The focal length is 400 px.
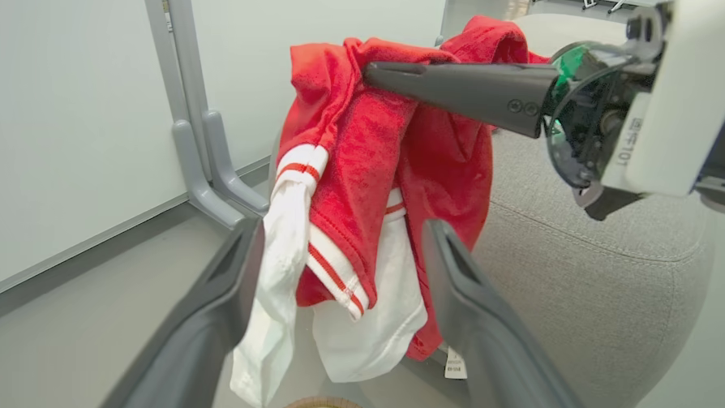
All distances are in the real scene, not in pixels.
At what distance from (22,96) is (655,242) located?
83.9 cm

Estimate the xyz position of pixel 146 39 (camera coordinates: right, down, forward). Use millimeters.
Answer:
(-377, -288, 685)

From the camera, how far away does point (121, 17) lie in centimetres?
64.1

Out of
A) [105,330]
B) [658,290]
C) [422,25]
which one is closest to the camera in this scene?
[658,290]

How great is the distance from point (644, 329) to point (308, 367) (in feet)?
1.49

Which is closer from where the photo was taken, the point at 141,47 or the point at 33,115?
the point at 33,115

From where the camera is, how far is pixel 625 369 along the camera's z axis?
410mm

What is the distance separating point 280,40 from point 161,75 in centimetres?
29.3

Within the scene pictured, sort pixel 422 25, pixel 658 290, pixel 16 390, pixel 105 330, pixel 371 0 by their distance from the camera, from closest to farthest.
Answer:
pixel 658 290 < pixel 16 390 < pixel 105 330 < pixel 371 0 < pixel 422 25

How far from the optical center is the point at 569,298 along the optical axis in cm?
41.0

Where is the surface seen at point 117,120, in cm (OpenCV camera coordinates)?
(-43.8, -15.1, 69.1)

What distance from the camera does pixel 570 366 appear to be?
427 mm

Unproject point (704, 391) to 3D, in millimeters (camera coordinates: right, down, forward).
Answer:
(560, 306, 638)

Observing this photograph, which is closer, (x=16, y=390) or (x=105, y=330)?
(x=16, y=390)

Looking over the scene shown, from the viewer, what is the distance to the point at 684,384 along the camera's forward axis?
25.39 inches

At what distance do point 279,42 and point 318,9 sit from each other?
0.454 feet

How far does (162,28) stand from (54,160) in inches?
11.66

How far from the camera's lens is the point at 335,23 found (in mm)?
1036

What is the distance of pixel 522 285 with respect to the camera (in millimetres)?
432

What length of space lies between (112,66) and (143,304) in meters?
0.42

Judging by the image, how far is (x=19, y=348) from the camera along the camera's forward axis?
0.60 metres

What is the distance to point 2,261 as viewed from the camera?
0.61 metres
